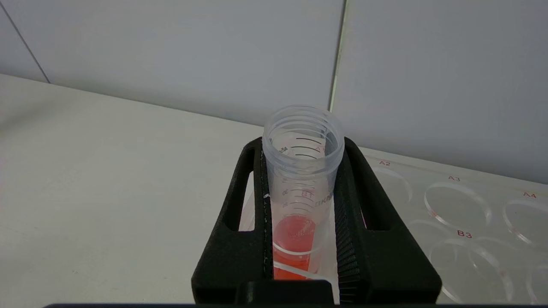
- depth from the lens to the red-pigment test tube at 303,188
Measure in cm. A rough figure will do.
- 11 centimeters
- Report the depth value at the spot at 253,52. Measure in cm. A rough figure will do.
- 27 centimeters
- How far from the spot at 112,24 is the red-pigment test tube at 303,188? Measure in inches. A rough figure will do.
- 12 inches
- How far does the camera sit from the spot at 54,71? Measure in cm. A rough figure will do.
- 37 centimeters
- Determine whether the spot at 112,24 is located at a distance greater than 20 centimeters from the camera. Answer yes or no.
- Yes
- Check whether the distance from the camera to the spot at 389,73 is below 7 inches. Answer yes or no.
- No
